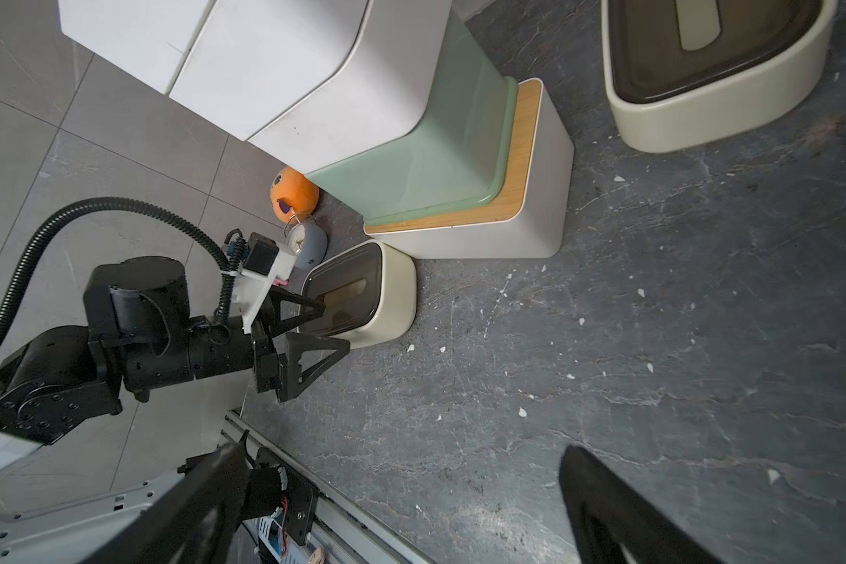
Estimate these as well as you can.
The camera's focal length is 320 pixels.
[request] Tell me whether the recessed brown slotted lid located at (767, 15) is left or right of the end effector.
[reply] right
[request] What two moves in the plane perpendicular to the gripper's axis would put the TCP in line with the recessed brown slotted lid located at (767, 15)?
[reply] right: 22.9 cm, then up: 13.3 cm
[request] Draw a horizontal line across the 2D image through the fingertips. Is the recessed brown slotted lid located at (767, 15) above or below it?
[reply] above
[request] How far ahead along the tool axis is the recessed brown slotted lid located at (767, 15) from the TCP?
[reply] 19.5 cm
